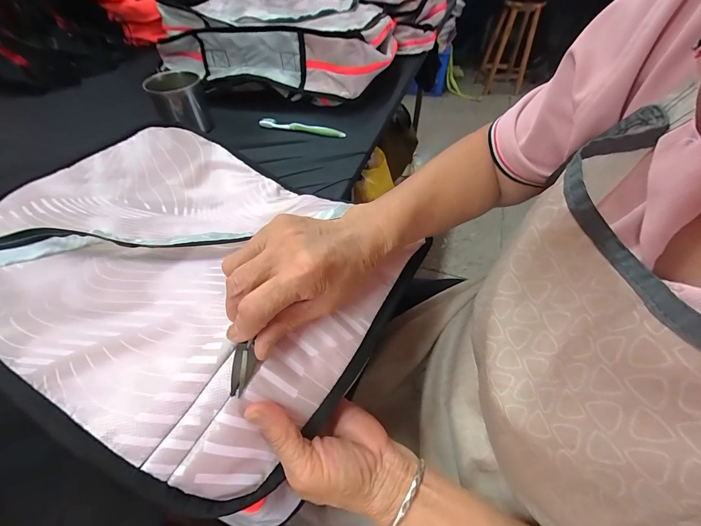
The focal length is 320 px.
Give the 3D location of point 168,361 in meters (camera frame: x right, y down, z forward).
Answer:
(-0.128, 0.069, 0.222)

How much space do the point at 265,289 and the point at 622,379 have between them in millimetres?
184

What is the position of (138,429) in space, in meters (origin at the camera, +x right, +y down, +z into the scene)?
(-0.133, 0.104, 0.199)

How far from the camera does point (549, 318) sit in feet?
0.632

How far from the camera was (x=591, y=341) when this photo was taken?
0.520ft

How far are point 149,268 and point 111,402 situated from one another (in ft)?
0.481

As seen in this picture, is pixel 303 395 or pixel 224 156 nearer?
pixel 303 395

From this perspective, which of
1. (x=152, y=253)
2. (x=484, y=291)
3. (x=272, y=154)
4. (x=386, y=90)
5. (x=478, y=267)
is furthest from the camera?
(x=478, y=267)

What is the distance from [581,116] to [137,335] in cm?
36.5

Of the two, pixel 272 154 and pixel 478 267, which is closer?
pixel 272 154

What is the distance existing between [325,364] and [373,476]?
8.6 cm

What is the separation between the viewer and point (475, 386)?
1.011 feet

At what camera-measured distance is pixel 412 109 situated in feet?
5.854

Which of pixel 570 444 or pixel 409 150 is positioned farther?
pixel 409 150

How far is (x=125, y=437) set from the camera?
7.72 inches

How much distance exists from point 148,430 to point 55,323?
5.15 inches

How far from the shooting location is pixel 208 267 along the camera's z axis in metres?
0.319

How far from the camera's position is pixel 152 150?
1.582 feet

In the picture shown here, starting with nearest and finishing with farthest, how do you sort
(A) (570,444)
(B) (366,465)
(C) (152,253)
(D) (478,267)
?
(A) (570,444) → (B) (366,465) → (C) (152,253) → (D) (478,267)

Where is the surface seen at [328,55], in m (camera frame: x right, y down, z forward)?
(-0.044, -0.422, 0.641)

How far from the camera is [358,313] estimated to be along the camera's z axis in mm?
270

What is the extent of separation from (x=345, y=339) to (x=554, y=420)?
143mm

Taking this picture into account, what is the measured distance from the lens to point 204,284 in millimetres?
289
